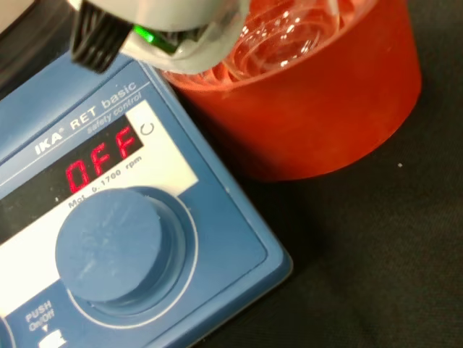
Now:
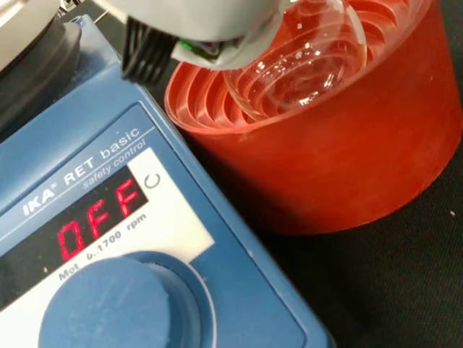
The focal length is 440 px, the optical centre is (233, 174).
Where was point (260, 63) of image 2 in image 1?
[244, 27]
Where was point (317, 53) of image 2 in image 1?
[297, 19]
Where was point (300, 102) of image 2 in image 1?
[280, 64]
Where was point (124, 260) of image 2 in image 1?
[125, 191]
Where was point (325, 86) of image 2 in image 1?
[303, 51]
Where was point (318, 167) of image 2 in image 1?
[289, 122]
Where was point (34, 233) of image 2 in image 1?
[45, 170]
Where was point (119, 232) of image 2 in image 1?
[119, 170]
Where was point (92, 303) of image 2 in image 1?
[99, 222]
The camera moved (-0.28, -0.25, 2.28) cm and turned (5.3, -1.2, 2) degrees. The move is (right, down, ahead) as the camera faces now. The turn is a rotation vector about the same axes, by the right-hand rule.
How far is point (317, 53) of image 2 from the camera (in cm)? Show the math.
Same point in image 1: (297, 19)
Lens distortion: small
Without the rotation = (297, 19) rotated by (-5.3, 1.2, -2) degrees = (300, 61)
Parallax in x = 300 − 317 = -17 px
Pixels from centre = 300 − 233 = 67 px
Depth = (focal length × move right − pixels from centre × move ahead) ÷ parallax = (440 × (-0.28) − 67 × 2.28) ÷ (-17) = (-123.2 − 152.76) ÷ (-17) = -275.96 ÷ (-17) = 16.2 cm
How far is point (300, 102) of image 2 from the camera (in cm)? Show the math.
Same point in image 1: (280, 64)
Lens distortion: small
Without the rotation = (280, 64) rotated by (-5.3, 1.2, -2) degrees = (285, 104)
Parallax in x = 285 − 300 = -15 px
Pixels from centre = 285 − 233 = 52 px
Depth = (focal length × move right − pixels from centre × move ahead) ÷ parallax = (440 × (-0.28) − 52 × 2.28) ÷ (-15) = (-123.2 − 118.56) ÷ (-15) = -241.76 ÷ (-15) = 16.1 cm
